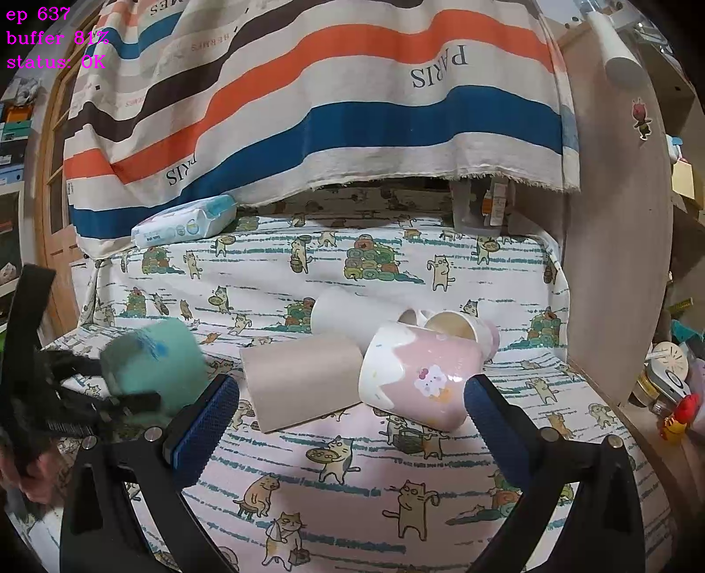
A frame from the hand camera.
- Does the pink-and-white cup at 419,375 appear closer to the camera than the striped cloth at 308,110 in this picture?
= yes
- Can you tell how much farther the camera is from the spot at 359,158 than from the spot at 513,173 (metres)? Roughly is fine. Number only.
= 0.06
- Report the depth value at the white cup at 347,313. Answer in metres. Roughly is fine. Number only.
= 0.32
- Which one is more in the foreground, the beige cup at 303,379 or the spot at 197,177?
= beige cup at 303,379
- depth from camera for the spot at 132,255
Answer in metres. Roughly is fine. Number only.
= 0.41
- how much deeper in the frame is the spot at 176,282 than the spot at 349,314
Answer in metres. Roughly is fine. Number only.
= 0.10
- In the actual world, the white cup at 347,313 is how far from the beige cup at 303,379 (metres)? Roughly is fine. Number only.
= 0.12
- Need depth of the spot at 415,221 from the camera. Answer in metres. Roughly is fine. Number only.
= 0.43
